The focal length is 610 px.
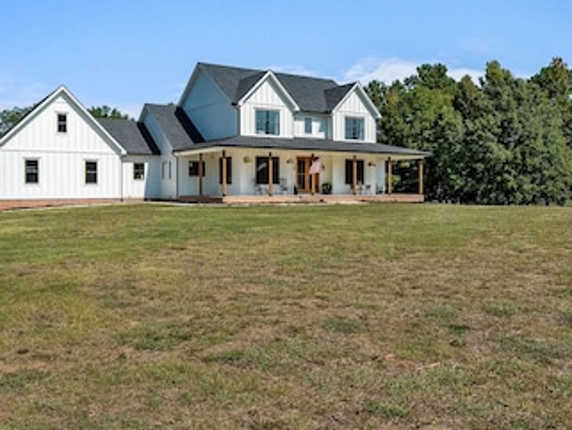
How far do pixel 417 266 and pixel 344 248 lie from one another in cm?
263

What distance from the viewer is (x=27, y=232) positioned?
711 inches

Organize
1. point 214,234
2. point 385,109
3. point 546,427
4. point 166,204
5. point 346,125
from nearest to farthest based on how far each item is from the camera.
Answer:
point 546,427 → point 214,234 → point 166,204 → point 346,125 → point 385,109

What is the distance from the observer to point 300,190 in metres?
35.7

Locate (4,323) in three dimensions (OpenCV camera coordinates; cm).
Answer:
(-356, 137, 778)

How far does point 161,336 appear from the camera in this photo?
23.2 feet

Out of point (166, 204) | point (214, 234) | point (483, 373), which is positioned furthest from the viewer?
point (166, 204)

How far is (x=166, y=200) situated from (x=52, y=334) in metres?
29.6

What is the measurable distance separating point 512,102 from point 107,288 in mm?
36314

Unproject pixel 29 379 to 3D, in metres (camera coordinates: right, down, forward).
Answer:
(-2.40, 1.53, 5.79)

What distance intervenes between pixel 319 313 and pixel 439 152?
121 feet

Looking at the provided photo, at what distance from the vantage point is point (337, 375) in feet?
18.4

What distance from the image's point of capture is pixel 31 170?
107 feet

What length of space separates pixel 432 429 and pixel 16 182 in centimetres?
3178

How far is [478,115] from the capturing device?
1754 inches

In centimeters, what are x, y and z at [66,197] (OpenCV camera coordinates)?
(-1207, -99, 3375)

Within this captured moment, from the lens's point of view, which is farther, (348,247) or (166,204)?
(166,204)

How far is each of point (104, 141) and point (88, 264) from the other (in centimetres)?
2446

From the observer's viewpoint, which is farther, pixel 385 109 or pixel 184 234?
pixel 385 109

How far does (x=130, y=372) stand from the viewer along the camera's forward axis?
231 inches

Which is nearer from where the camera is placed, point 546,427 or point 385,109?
point 546,427

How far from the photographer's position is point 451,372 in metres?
5.61

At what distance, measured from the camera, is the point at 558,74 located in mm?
51523
